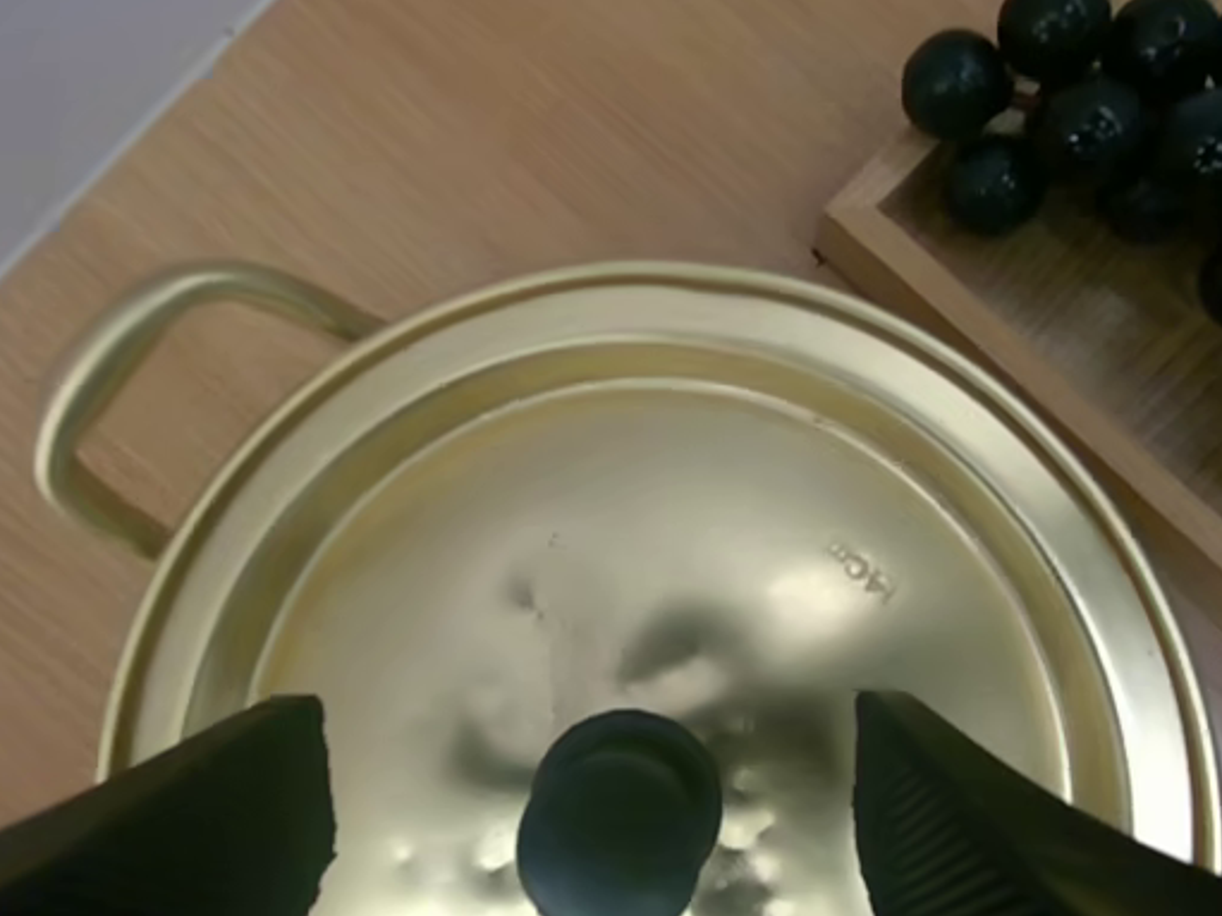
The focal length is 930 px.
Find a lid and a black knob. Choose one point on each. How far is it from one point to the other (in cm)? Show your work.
Lid: pixel (723, 501), depth ~ 14.9 cm
Black knob: pixel (620, 816), depth ~ 11.6 cm
Offset across the image ~ 4.2 cm
Depth offset = 14.9 - 11.6 = 3.3 cm
Total distance = sqrt(offset across the image**2 + depth offset**2) = sqrt(4.2**2 + 3.3**2) = 5.3 cm
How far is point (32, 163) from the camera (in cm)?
23.3
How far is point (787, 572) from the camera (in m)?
0.146
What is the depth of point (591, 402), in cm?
15.4
